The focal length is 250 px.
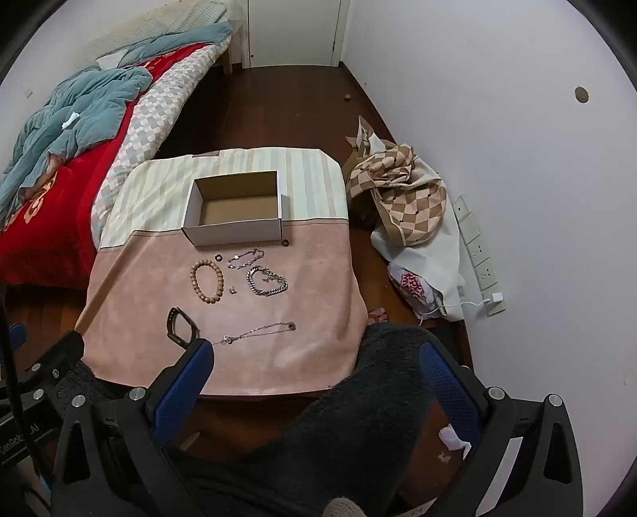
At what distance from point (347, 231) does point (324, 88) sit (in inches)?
67.66

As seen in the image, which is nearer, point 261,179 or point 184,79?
point 261,179

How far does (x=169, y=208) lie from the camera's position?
1.510ft

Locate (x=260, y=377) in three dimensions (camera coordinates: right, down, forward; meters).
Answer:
(-0.091, 0.173, 0.362)

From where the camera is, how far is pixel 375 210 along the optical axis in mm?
901

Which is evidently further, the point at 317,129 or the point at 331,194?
the point at 317,129

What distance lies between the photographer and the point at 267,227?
42.0cm

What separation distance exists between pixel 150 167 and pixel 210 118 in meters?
1.089

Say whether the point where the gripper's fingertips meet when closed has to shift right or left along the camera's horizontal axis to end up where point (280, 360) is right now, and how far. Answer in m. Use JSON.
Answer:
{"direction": "left", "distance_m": 0.060}

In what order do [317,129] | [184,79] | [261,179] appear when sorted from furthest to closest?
[317,129], [184,79], [261,179]

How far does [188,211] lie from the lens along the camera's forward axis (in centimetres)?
40.2

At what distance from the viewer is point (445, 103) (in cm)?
71.3

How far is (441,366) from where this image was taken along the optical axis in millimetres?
86

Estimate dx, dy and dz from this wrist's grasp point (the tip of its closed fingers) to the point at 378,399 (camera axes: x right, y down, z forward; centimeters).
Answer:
(8.1, 13.6, 15.9)

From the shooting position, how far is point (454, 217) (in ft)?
2.643

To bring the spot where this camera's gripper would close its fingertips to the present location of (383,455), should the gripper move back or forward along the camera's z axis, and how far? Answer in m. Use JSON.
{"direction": "forward", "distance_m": 0.109}

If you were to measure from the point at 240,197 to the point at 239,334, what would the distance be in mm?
288

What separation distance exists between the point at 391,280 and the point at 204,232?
0.728 meters

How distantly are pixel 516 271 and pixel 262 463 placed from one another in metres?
0.784

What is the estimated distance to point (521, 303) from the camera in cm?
53.3

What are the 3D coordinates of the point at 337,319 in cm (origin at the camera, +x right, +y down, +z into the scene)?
(3.5, 8.4, 41.4)

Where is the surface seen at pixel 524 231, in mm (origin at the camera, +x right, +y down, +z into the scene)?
(591, -111, 509)

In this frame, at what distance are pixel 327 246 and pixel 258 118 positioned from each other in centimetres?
129.6

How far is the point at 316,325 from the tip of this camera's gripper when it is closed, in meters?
0.282

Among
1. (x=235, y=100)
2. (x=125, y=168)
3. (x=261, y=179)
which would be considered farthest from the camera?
(x=235, y=100)

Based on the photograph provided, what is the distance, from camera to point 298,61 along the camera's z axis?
171.2 cm
